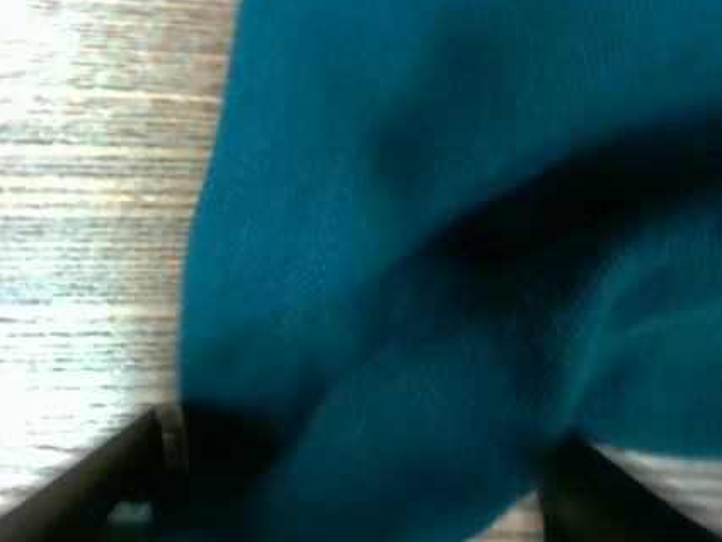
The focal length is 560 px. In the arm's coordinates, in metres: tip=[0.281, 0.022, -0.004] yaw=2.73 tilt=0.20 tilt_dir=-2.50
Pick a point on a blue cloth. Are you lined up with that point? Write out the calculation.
Blue cloth: pixel (544, 237)
Where the gripper would land: (347, 432)
Offset right in the image ≈ 0.035 m
Offset up in the image ≈ 0.033 m
Image right, in the arm's axes = (cos(yaw), sin(yaw)) = (cos(2.73), sin(2.73)) = (-0.916, 0.400)
Image up, in the arm's axes = (-sin(yaw), cos(yaw)) = (-0.400, -0.916)
Move = offset right * image right + offset up * image up = 0.035 * (-0.916, 0.400) + 0.033 * (-0.400, -0.916) = (-0.045, -0.016) m
New position = tip + move = (0.281, 0.022) + (-0.045, -0.016) = (0.236, 0.006) m
Distance to move = sqrt((-0.045)^2 + (-0.016)^2) = 0.048 m
Lined up (within 0.02 m)? 0.048 >= 0.02, so no
